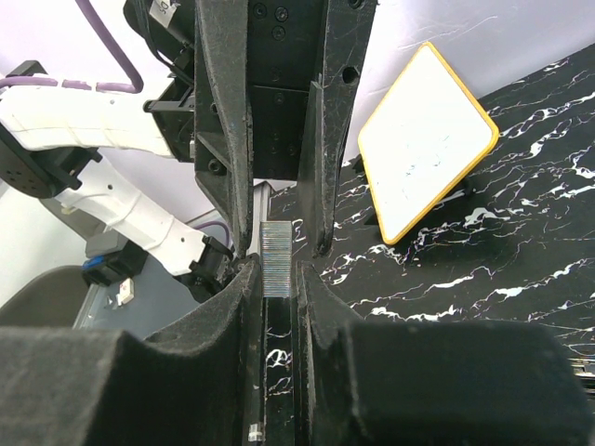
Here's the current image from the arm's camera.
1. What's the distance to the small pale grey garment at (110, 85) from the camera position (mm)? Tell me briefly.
This image doesn't seem to have a small pale grey garment in it.
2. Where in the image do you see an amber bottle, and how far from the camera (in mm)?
I don't see any amber bottle in this image.
